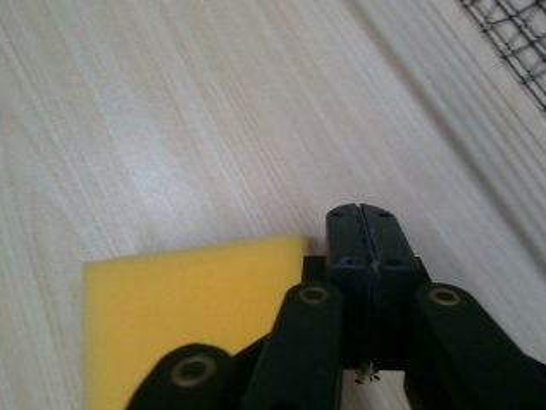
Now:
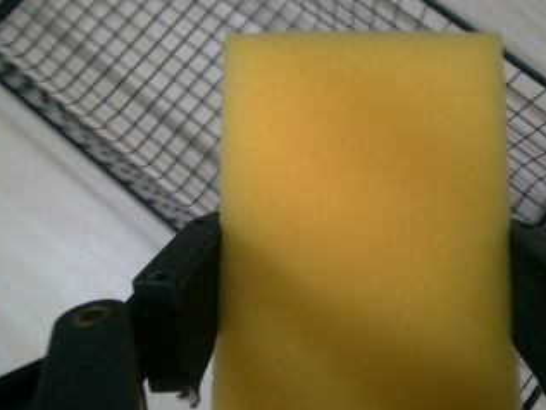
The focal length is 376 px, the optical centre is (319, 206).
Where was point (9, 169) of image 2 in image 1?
[320, 46]
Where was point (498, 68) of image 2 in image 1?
moved
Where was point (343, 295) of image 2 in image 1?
out of view
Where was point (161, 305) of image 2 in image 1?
on the gripper
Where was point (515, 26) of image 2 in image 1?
out of view
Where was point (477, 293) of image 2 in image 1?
out of view
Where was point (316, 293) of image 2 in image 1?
out of view
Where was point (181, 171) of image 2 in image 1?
out of view
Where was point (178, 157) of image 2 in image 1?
out of view
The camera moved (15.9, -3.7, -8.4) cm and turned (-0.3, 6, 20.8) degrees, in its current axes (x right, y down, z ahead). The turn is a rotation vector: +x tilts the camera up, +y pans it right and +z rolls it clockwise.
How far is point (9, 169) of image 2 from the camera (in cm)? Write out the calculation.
Same point in image 1: (320, 46)
Lens distortion: small
Corrected for the turn = (320, 46) rotated by (0.3, -6, -20.8) degrees = (223, 59)
Disparity in x = 223 - 9 = 214 px
Pixels from centre = 223 - 319 = -96 px
Depth = (focal length * move right - pixels from centre * move ahead) / disparity = (376 * 15.9 - (-96) * (-8.4)) / 214 = (5978.4 - 806.4) / 214 = 5172 / 214 = 24.2 cm
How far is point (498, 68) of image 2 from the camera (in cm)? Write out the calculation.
Same point in image 1: it moved, so can't triangulate
Depth by eye ≈ 8.8 cm
